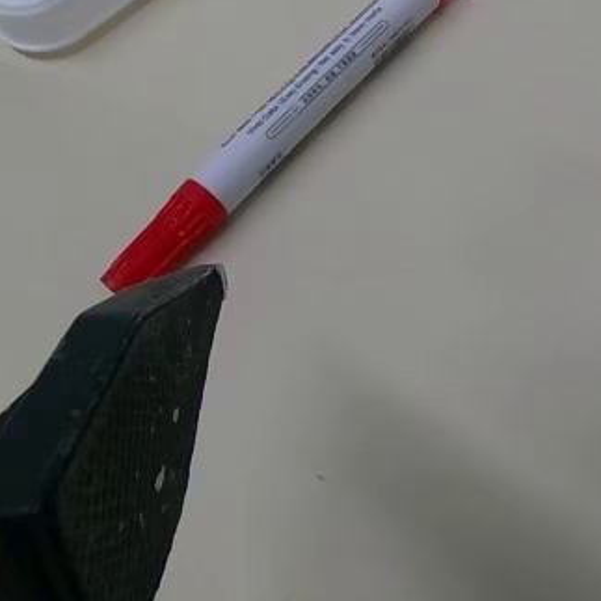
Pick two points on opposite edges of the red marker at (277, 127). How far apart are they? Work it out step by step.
Actual span: about 1.2 cm
Edge pixels: (260, 110), (294, 144)
Apparent span = sqrt((294 - 260)^2 + (144 - 110)^2) = 48 px
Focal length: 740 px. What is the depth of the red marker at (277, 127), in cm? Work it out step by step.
Distance = focal length * actual span / apparent span = 740 * 1.2 / 48 = 18.5 cm
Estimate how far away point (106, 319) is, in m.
0.07
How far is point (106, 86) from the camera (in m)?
0.21
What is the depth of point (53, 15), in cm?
20.5
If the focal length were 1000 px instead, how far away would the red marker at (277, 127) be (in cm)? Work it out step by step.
Distance = focal length * actual span / apparent span = 1000 * 1.2 / 48 = 25.0 cm
